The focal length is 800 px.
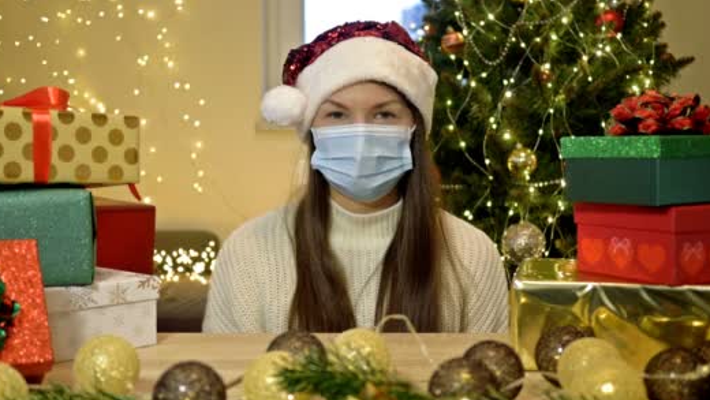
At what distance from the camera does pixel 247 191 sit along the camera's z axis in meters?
3.64

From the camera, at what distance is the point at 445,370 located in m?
0.58

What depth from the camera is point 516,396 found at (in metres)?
0.68

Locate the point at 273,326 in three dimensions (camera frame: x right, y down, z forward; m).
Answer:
(-0.18, 0.27, 1.74)

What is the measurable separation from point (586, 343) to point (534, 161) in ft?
6.56

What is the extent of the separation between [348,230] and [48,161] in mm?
868

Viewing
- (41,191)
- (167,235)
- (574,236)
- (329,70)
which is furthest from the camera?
(167,235)

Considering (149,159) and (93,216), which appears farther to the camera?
(149,159)

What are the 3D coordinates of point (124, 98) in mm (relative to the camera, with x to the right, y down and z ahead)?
(-1016, -446, 3541)

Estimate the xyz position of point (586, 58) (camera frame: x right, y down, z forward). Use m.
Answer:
(0.77, -0.47, 2.67)

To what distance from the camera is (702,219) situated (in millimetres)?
884

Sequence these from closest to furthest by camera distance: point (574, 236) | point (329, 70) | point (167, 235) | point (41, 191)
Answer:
point (41, 191) < point (329, 70) < point (574, 236) < point (167, 235)

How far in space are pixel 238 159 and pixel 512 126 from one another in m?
1.40

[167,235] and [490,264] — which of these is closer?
[490,264]

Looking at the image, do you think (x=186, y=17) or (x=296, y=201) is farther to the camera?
(x=186, y=17)

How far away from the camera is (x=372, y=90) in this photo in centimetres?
172

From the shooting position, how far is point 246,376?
1.98 feet

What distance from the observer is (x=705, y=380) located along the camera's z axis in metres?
0.61

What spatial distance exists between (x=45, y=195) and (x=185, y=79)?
2612 millimetres

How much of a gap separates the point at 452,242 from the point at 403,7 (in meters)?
2.14

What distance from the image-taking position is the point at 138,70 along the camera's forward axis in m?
3.54

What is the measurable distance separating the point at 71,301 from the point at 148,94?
2688 millimetres

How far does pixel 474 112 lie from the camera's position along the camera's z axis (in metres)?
2.77
